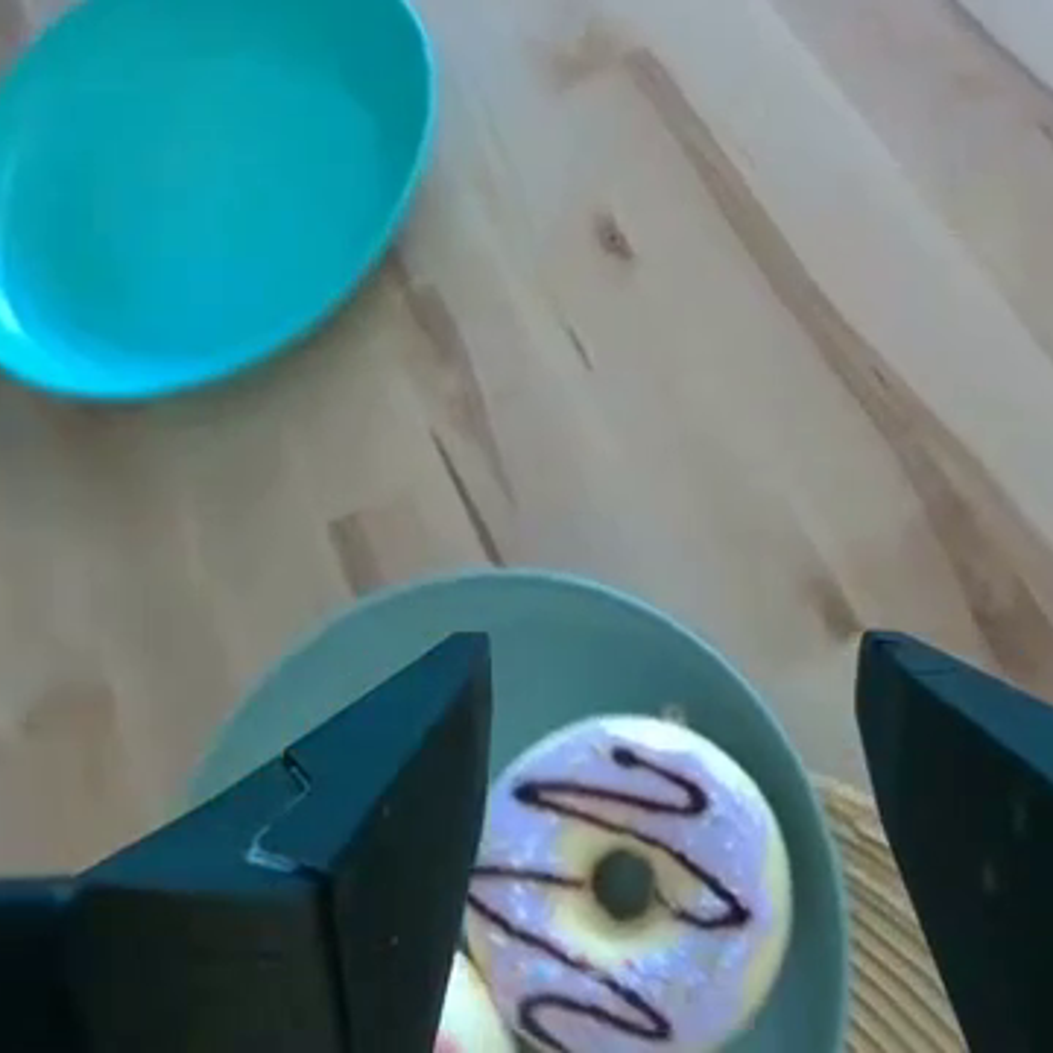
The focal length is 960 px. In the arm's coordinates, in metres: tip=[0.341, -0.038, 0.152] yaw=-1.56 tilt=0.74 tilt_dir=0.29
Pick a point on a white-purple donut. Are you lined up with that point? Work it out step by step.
White-purple donut: at (630, 876)
Spot straight below the gripper: (789, 787)
Offset right in the picture ≈ -0.038 m
Offset up in the picture ≈ -0.021 m
Picture right, in the arm's axes = (cos(yaw), sin(yaw)) = (cos(-1.56), sin(-1.56)) = (0.011, -1.000)
Picture up, in the arm's axes = (-sin(yaw), cos(yaw)) = (1.000, 0.011)
Move = offset right · picture right + offset up · picture up = -0.038 · (0.011, -1.000) + (-0.021) · (1.000, 0.011) = (-0.021, 0.038) m
New position = tip + move = (0.341, -0.038) + (-0.021, 0.038) = (0.320, 0.000) m
Length of the move = √((-0.021)² + 0.038²) = 0.043 m
Lined up (within 0.02 m)? 0.043 ≥ 0.02, so no
